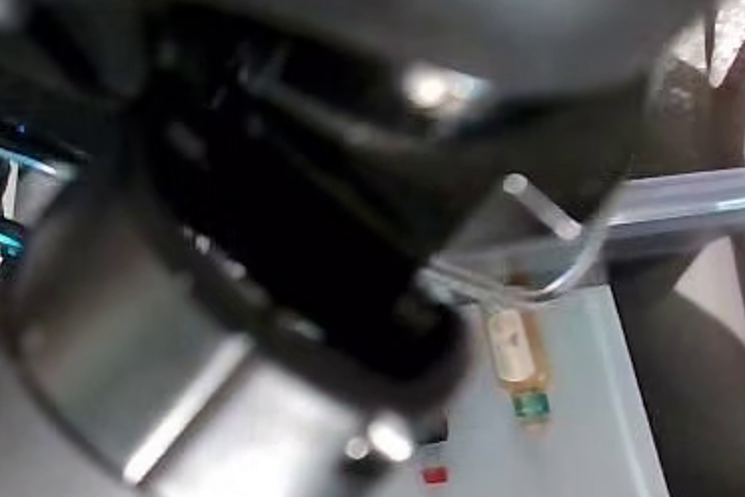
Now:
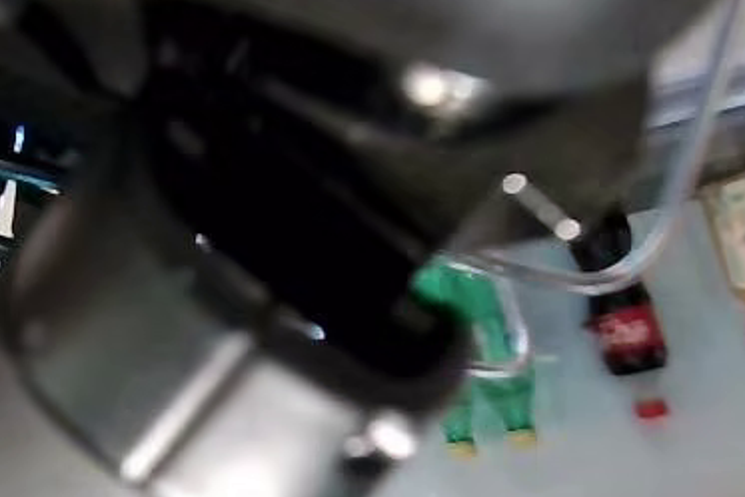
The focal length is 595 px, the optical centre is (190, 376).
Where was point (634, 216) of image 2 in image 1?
hidden
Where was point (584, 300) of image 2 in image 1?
hidden
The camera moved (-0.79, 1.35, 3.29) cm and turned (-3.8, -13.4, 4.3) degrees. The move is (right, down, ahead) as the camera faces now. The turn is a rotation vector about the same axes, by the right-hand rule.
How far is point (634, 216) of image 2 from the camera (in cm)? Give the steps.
Same point in image 1: hidden, so can't triangulate
Depth by eye ≈ 64.7 cm
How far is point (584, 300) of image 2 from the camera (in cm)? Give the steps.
Same point in image 1: hidden, so can't triangulate
Depth by eye ≈ 66.8 cm
